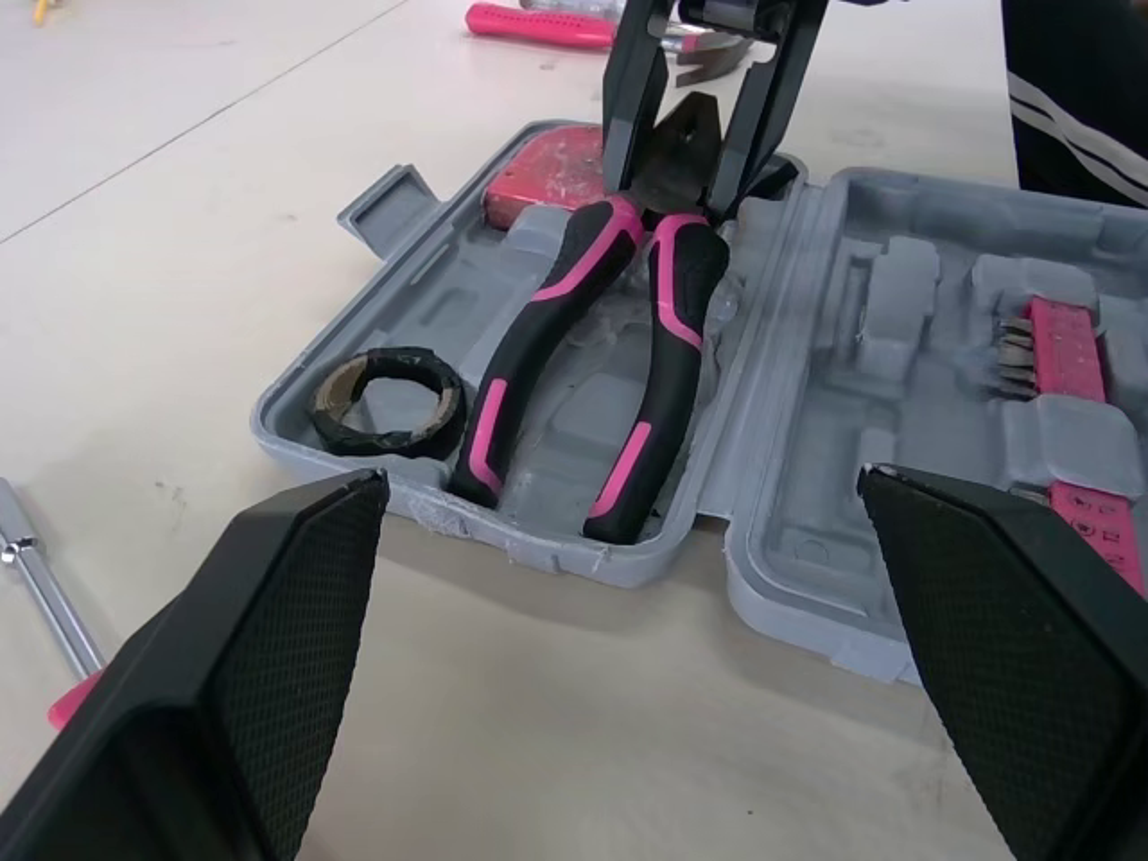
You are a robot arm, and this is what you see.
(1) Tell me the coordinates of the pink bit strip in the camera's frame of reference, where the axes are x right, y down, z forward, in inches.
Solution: (0.7, -2.5, 8.4)
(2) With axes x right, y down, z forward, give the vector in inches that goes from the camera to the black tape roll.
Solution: (-2.1, -0.8, 8.0)
